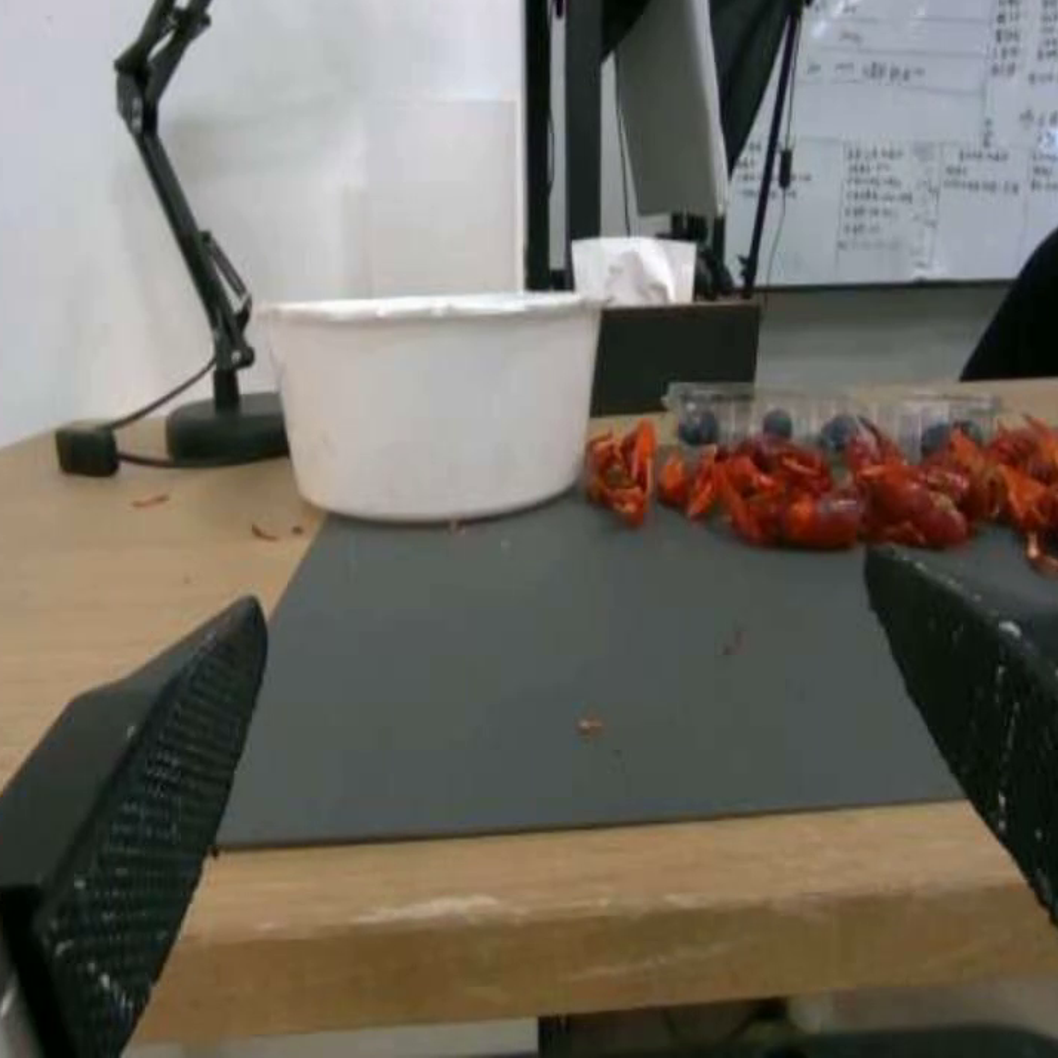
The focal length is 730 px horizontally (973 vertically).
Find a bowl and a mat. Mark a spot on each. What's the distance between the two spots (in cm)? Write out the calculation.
Bowl: at (434, 408), depth ≈ 38.1 cm
Mat: at (560, 658), depth ≈ 26.6 cm
Difference across the image ≈ 10.0 cm
Depth difference = 38.1 - 26.6 = 11.5 cm
Total distance = √(difference across the image² + depth difference²) = √(10.0² + 11.5²) = 15.2 cm
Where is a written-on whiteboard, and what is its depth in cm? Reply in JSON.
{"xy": [962, 134], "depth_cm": 246.6}
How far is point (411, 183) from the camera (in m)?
0.709
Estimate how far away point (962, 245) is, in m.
2.554
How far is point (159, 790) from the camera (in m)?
0.086
